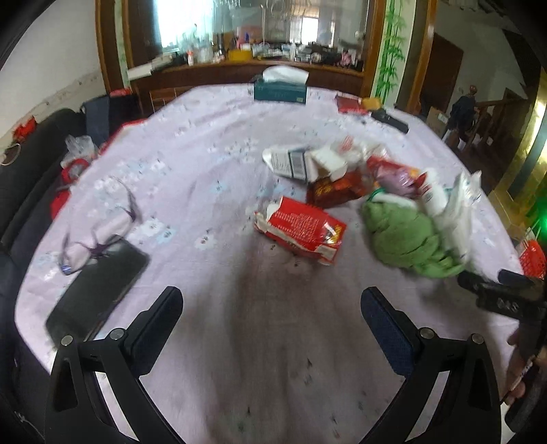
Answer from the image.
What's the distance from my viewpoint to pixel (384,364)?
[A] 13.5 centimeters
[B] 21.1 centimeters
A

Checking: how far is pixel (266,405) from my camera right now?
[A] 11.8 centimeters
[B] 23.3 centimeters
A

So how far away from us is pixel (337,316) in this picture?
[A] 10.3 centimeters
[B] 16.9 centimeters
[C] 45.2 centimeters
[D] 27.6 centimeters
B

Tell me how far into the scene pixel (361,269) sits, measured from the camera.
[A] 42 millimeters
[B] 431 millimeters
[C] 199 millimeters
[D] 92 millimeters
C

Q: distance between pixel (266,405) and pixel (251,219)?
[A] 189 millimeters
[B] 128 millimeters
A

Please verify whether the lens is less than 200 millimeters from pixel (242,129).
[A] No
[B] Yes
A

